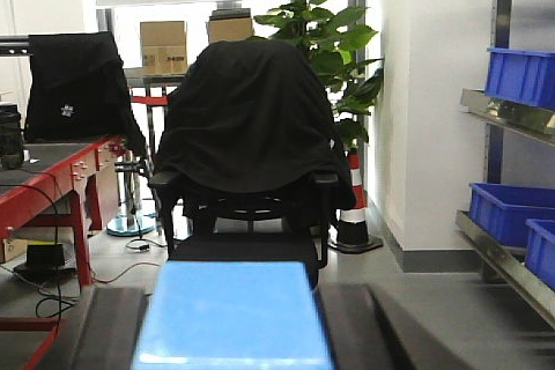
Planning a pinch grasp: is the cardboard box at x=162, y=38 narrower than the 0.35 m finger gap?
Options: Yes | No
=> Yes
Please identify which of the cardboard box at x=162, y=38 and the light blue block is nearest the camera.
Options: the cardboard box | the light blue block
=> the light blue block
